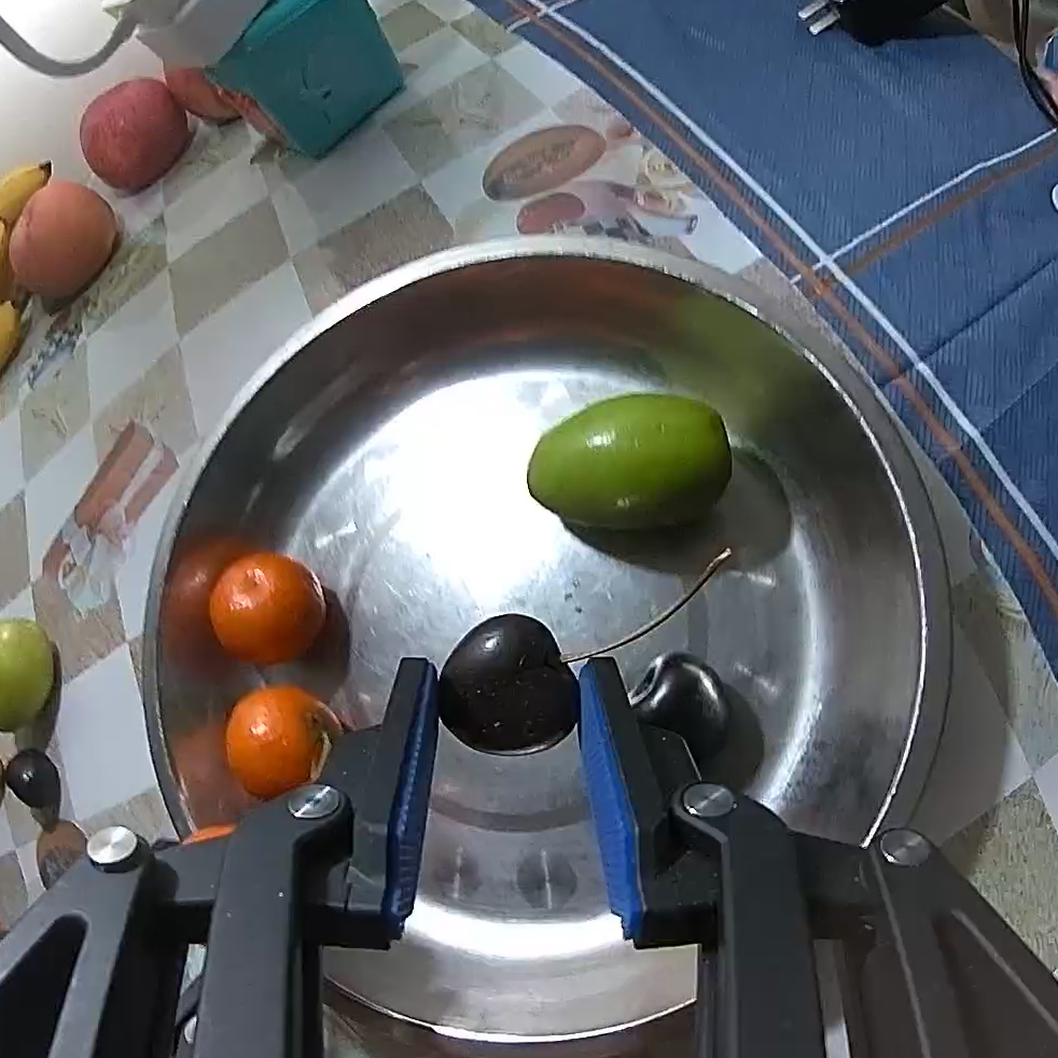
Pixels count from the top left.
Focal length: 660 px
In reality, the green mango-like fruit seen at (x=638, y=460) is 3.5 cm wide.
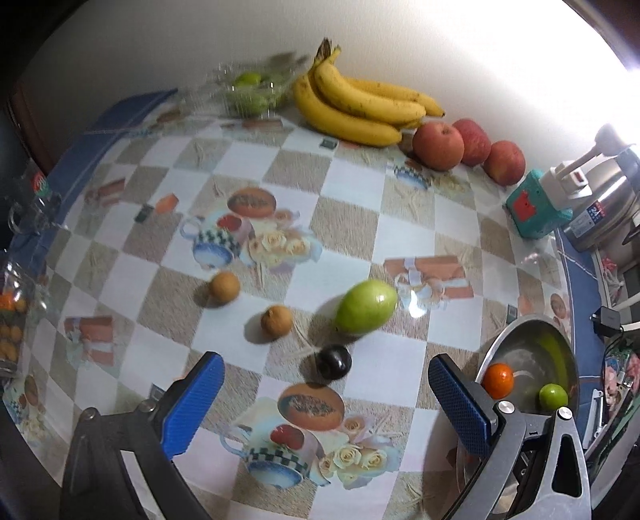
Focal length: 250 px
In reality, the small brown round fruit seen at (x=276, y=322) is 2.5 cm wide.
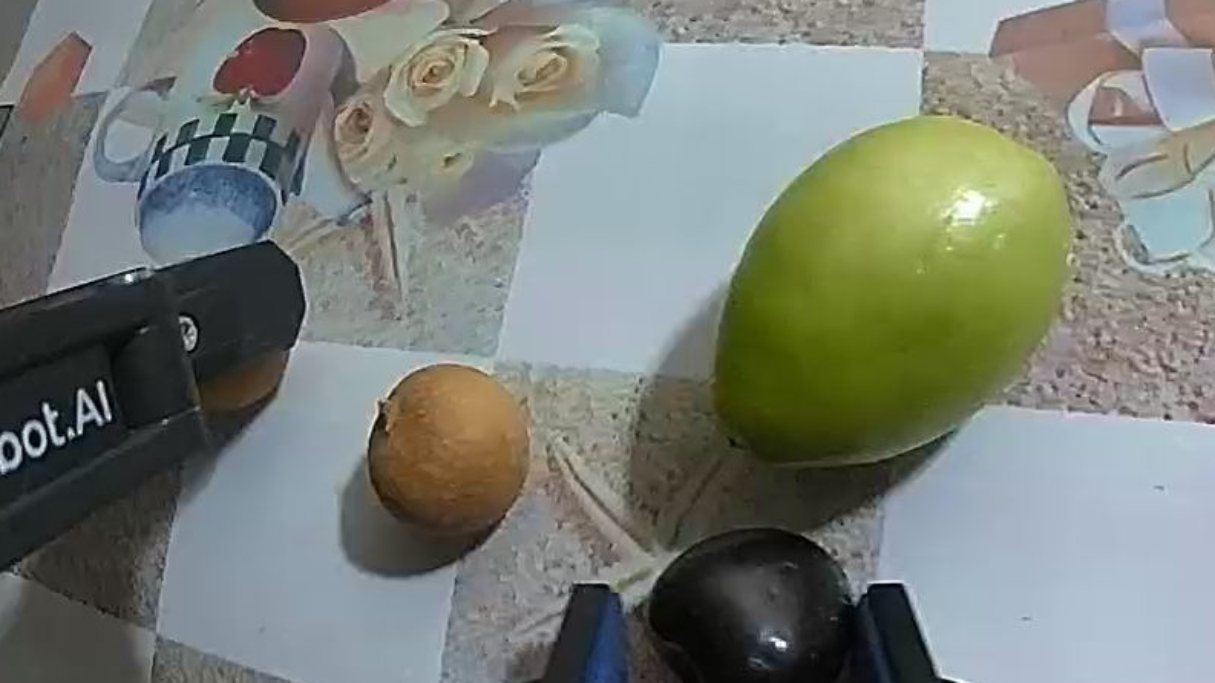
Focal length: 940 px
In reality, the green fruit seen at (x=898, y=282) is 3.7 cm wide.
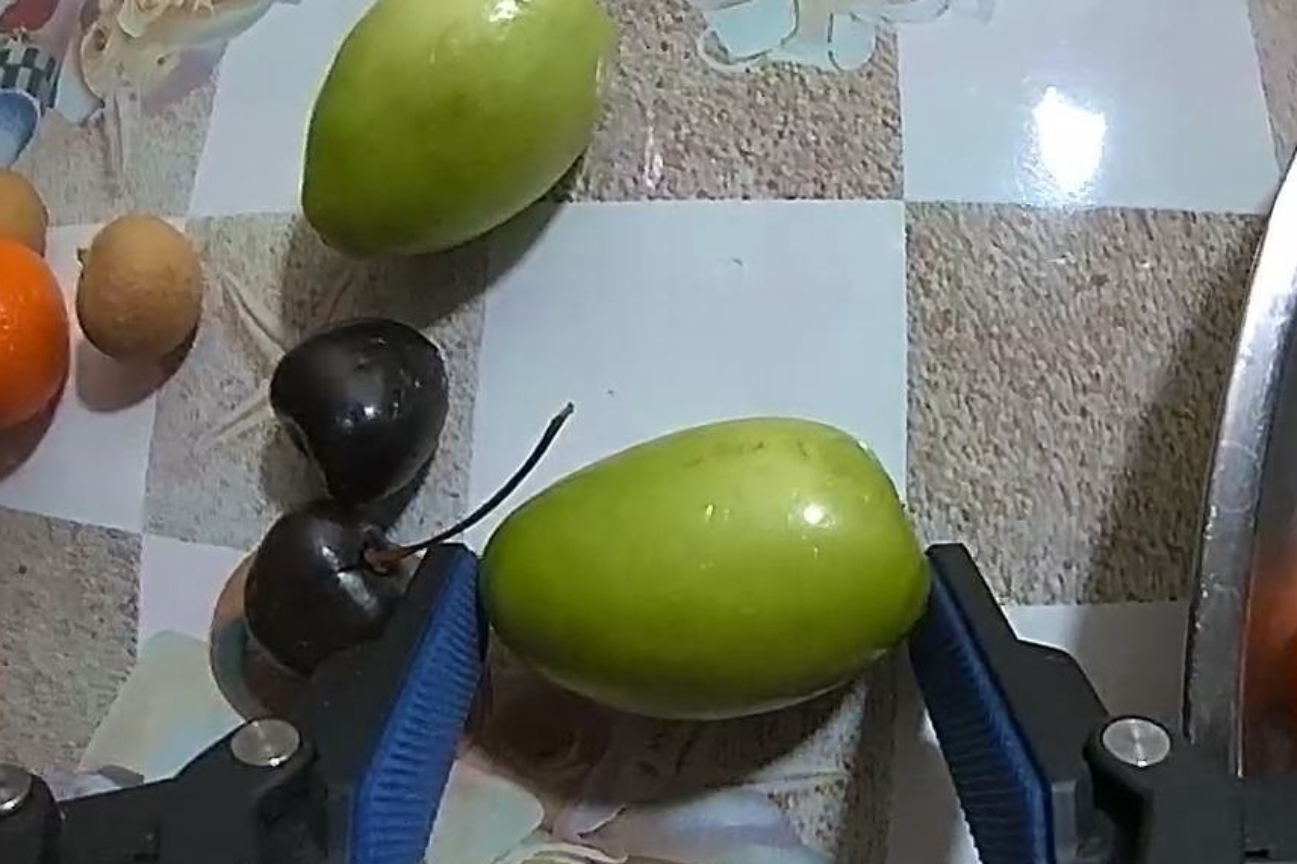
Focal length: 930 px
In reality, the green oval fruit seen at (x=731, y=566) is 3.5 cm wide.
